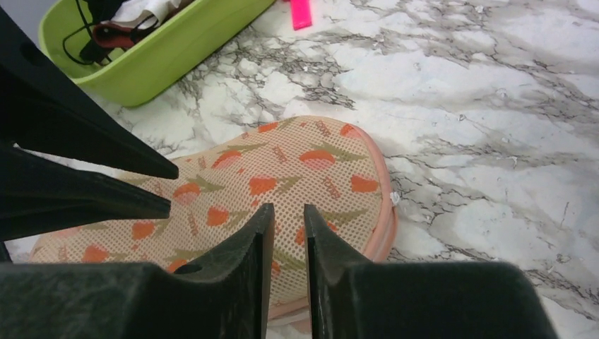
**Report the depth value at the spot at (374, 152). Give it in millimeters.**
approx. 248 mm

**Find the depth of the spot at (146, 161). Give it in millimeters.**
approx. 152 mm

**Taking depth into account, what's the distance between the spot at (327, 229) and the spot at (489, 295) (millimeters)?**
approx. 77 mm

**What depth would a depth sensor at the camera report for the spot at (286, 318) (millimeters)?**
approx. 231 mm

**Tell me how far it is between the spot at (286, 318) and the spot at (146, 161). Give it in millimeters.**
approx. 155 mm

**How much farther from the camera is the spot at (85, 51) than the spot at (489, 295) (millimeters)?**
approx. 442 mm

